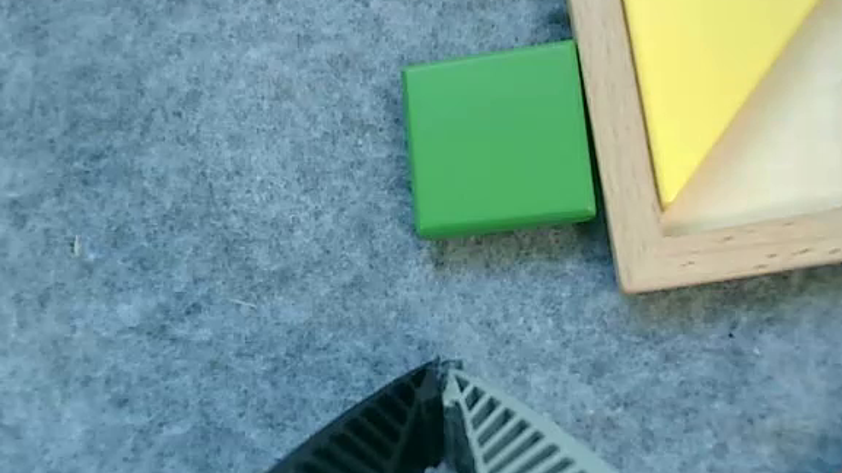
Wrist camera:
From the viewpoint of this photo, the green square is 12.3 centimetres away.
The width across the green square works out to 3.4 centimetres.
